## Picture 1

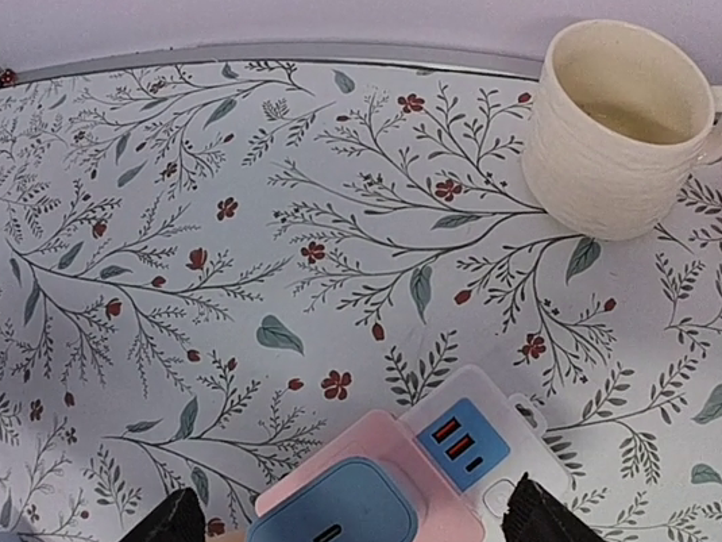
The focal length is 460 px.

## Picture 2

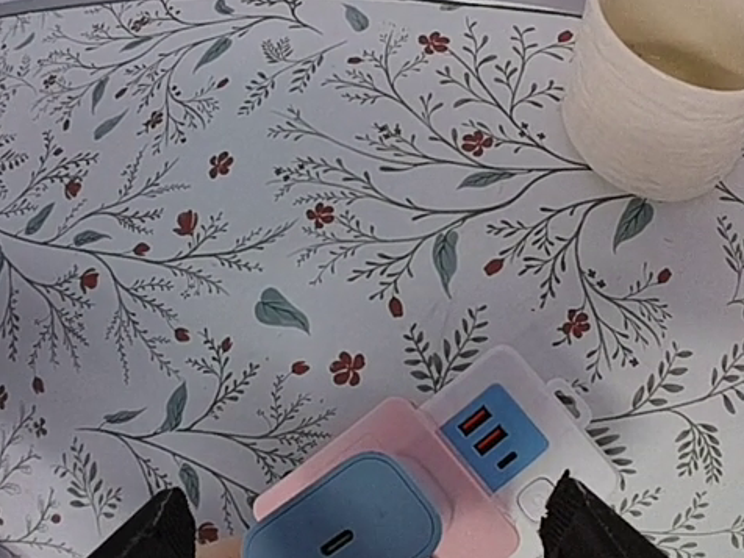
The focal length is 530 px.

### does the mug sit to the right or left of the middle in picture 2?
Right.

